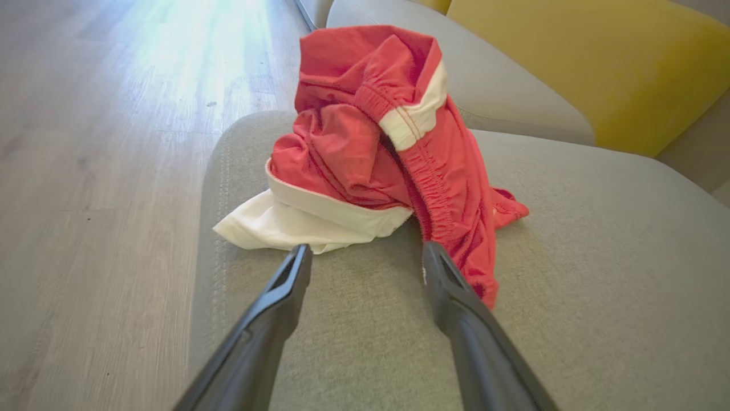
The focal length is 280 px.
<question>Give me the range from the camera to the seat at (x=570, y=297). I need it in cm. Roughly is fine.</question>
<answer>Roughly 25 centimetres.</answer>
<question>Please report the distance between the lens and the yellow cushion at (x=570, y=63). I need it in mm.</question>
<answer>Roughly 851 millimetres.</answer>
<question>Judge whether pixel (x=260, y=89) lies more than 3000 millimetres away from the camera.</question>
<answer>Nope.</answer>
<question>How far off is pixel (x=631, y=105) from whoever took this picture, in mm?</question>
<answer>Roughly 747 millimetres.</answer>
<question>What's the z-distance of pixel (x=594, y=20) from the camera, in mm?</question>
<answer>Roughly 787 millimetres.</answer>
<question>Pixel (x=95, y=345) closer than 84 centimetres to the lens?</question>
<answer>Yep.</answer>
